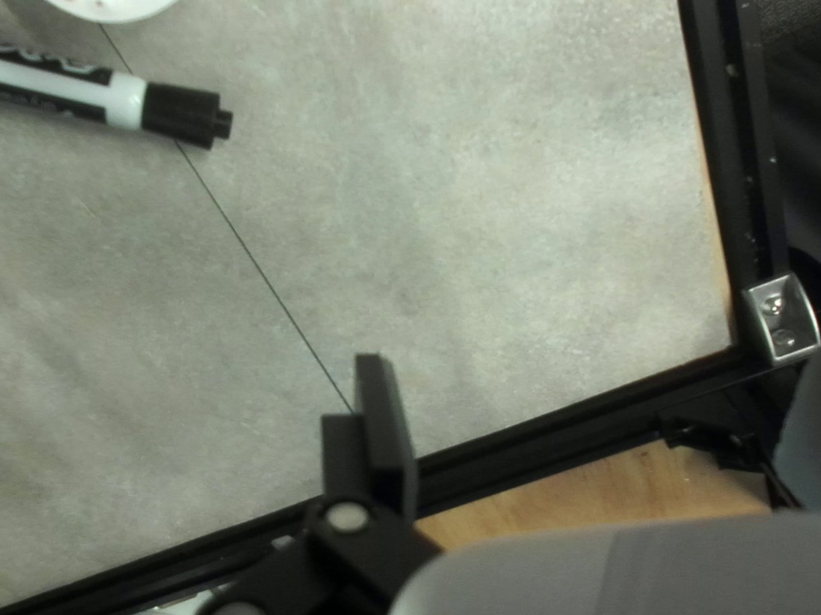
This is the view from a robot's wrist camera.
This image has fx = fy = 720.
Query: Quick check: width of the metal bracket located at (777, 302)?
Result: Around 21 mm, I'd say.
Query: i need the depth for the metal bracket located at (777, 302)
Result: Estimated at 283 mm.
Query: The metal bracket located at (777, 302): how long?
Result: Looks like 33 mm.
